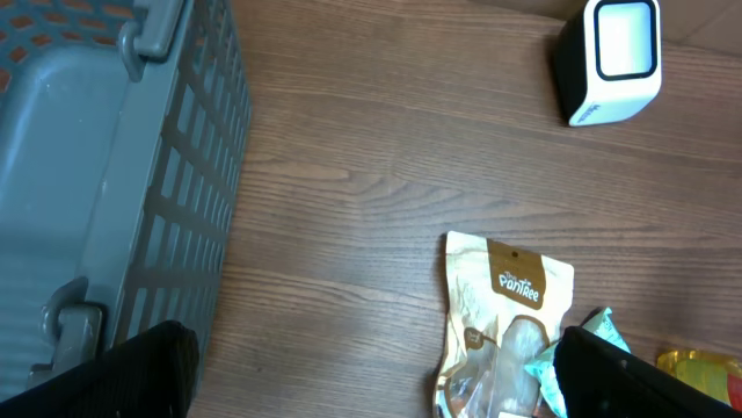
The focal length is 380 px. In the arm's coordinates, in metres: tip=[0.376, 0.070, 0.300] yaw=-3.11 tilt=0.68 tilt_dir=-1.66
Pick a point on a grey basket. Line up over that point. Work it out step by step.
Grey basket: pixel (81, 179)
Going straight down, the gripper lands at: (341, 306)
Offset right in the picture ~ -0.266 m
Offset up in the picture ~ 0.122 m
Picture right, in the arm's axes = (cos(yaw), sin(yaw)) = (cos(-3.11), sin(-3.11)) = (-1.000, -0.032)
Picture up, in the arm's axes = (-sin(yaw), cos(yaw)) = (0.032, -1.000)
Move = offset right * picture right + offset up * picture up = -0.266 * (-1.000, -0.032) + 0.122 * (0.032, -1.000) = (0.270, -0.113) m
Target = tip + move = (0.376, 0.070) + (0.270, -0.113) = (0.646, -0.043) m
Distance to move = sqrt(0.270**2 + (-0.113)**2) = 0.293 m
Lined up before the move (within 0.02 m)? 0.293 >= 0.02, so no
